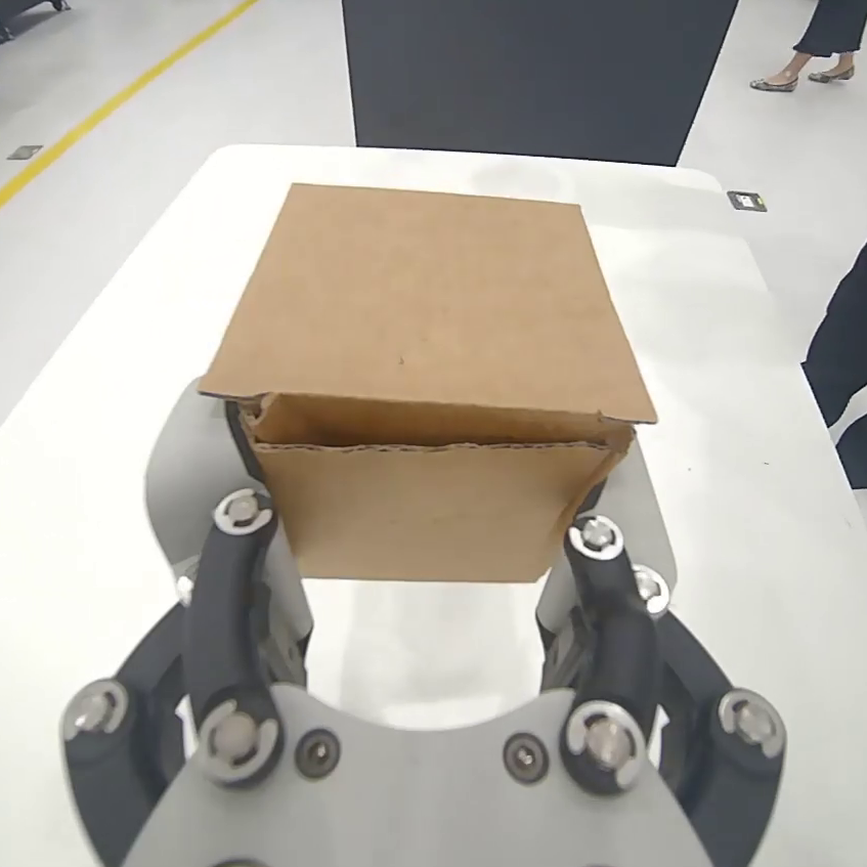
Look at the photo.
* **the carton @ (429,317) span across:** 82 mm.
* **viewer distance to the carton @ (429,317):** 101 mm.
